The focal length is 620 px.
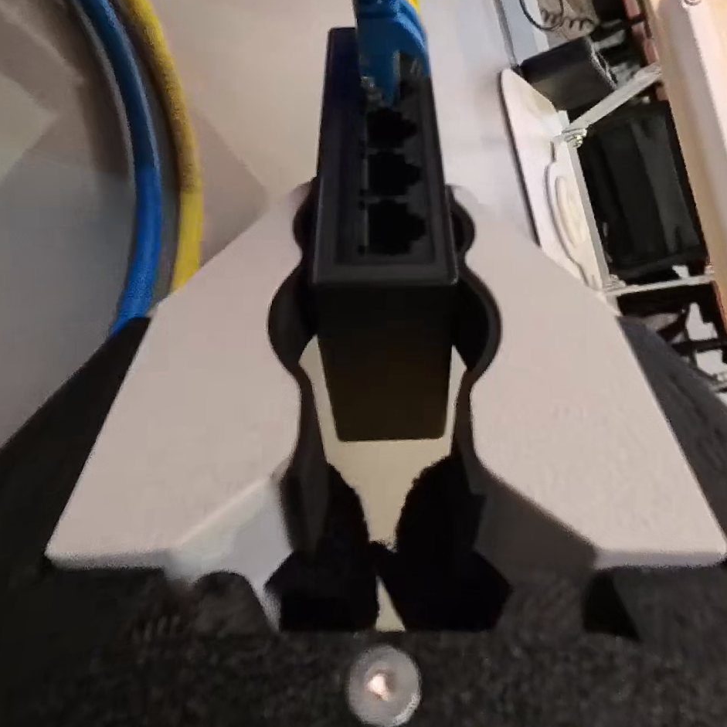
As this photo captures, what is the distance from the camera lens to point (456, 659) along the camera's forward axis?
56 mm

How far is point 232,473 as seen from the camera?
75mm

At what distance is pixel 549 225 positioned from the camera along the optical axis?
458 millimetres

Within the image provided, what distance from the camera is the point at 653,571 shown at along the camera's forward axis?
0.213 ft

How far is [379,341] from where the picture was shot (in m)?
0.11
